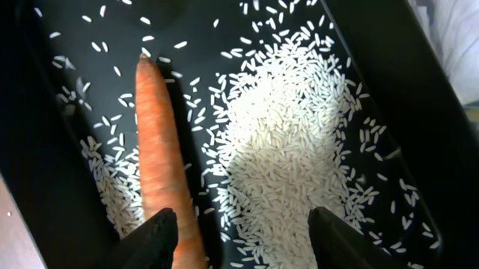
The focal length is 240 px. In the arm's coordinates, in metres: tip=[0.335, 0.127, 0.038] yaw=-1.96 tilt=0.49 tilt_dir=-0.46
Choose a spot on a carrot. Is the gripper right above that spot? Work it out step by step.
Carrot: pixel (158, 150)
Spot straight below the gripper: (236, 195)
Offset right in the image ≈ -0.038 m
Offset up in the image ≈ 0.027 m
Image right, in the arm's axes = (cos(yaw), sin(yaw)) = (cos(-1.96), sin(-1.96)) = (-0.379, -0.925)
Image up, in the arm's axes = (-sin(yaw), cos(yaw)) = (0.925, -0.379)
Move = offset right * image right + offset up * image up = -0.038 * (-0.379, -0.925) + 0.027 * (0.925, -0.379) = (0.039, 0.025) m
New position = tip + move = (0.335, 0.127) + (0.039, 0.025) = (0.374, 0.152) m
Length of the move = sqrt(0.039^2 + 0.025^2) = 0.046 m
Lined up (within 0.02 m)? 0.046 >= 0.02, so no
